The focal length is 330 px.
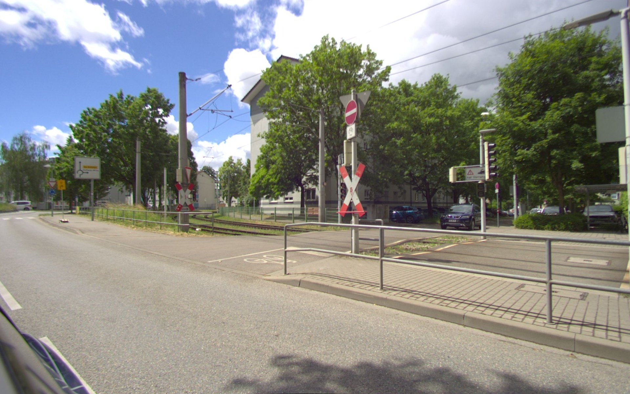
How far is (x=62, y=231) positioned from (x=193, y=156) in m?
52.1

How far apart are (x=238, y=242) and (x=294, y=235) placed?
3400mm

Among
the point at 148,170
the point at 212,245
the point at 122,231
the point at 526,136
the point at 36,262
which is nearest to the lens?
the point at 36,262

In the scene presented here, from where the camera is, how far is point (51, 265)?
7.76 m

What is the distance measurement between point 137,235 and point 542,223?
20797 mm

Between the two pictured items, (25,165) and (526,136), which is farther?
(25,165)

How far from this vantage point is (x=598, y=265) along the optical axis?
702 centimetres

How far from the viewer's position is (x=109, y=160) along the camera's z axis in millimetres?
35036

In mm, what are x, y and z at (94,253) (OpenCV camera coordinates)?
(-6276, 1636, 9547)

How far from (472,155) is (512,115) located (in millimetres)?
18089

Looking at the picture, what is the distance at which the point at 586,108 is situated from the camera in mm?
19649

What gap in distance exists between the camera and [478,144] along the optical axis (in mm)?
30832

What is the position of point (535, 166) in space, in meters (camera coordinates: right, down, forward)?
(12.20, -1.52, 17.74)

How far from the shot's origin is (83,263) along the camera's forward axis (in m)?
8.06

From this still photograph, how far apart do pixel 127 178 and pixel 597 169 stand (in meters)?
45.4

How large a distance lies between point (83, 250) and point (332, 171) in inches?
660

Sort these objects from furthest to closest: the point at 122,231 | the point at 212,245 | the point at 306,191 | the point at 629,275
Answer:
the point at 306,191 > the point at 122,231 > the point at 212,245 > the point at 629,275

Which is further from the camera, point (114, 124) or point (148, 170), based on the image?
point (148, 170)

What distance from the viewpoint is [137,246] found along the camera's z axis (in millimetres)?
10844

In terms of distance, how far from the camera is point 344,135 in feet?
81.4

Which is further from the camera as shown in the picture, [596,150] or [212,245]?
[596,150]

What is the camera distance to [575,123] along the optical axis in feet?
57.6

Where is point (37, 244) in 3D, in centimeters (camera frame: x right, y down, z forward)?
(-989, 172, 1188)
